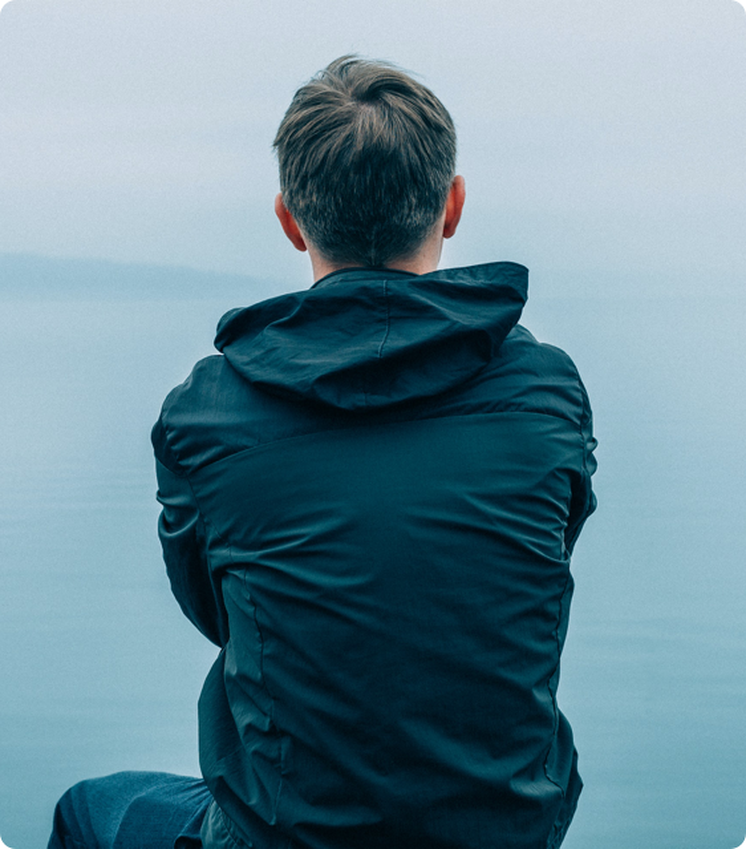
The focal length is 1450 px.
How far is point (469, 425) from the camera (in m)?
1.417
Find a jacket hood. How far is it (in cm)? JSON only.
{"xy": [374, 334], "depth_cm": 140.6}
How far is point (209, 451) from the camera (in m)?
1.450
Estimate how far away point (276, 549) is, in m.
1.410
